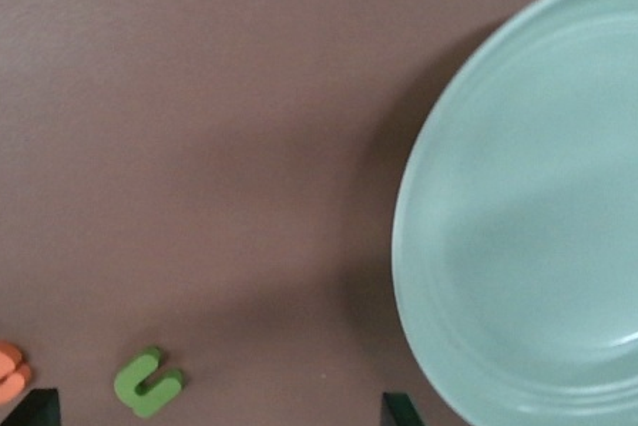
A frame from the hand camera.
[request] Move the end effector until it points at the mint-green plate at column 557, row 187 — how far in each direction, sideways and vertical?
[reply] 132 millimeters to the right, then 59 millimeters up.
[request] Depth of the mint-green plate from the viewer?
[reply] 223 millimeters.
